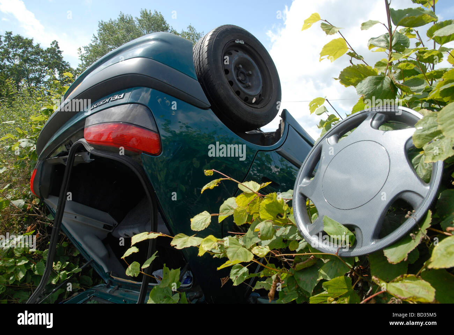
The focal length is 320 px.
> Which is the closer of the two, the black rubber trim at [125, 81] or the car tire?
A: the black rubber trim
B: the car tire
A
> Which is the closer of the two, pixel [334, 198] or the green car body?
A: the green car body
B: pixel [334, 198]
B
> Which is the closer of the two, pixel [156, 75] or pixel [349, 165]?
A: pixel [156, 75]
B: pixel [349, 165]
B
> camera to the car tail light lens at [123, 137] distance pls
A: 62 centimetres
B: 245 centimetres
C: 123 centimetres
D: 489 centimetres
C
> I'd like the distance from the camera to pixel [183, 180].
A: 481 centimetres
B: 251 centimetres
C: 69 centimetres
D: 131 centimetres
D
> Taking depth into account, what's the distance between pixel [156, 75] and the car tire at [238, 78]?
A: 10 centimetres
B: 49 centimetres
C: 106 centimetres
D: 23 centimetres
B
